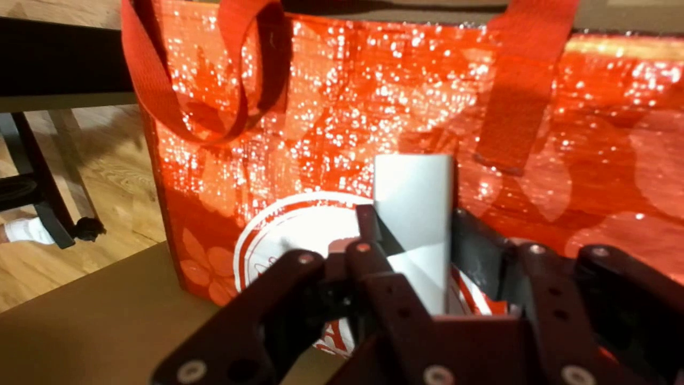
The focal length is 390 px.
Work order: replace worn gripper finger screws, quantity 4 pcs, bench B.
what is distance of the paler blossom at (208, 267) to the camera
Give it in millimetres. Use a full sentence. Seen from the camera, the paler blossom at (208, 267) lies at a depth of 265mm.
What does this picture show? A black robotic gripper is at a white box-shaped object in front of a shiny red bag with a floral pattern, with a wooden floor off to the left.
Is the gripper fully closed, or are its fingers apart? Fingers apart
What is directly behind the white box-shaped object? A shiny red bag
Checking: how far is the paler blossom at (208, 267) from the red bag at (368, 117) in millimetres? Use a full sentence. From the paler blossom at (208, 267) to the red bag at (368, 117) it is 161mm.
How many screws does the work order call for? The work order calls for 4 pcs.
Give me the range from the camera to the red bag at (368, 117). Give it in millimetres. Tell me briefly. The depth at the red bag at (368, 117) is 174mm.
